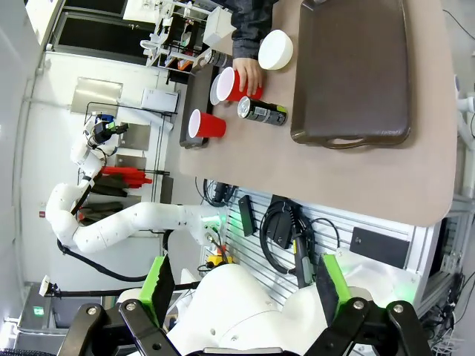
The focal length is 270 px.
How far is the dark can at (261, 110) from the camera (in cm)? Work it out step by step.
Actual span ≈ 4.8 cm
Edge pixels: (259, 122), (264, 102)
Apparent span = √((264 - 259)² + (122 - 102)²) = 21 px
Depth = focal length × actual span / apparent span = 270 × 4.8 / 21 = 61.7 cm
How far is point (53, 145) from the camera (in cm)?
357.4
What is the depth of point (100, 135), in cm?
110.4
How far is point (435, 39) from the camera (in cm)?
31.7
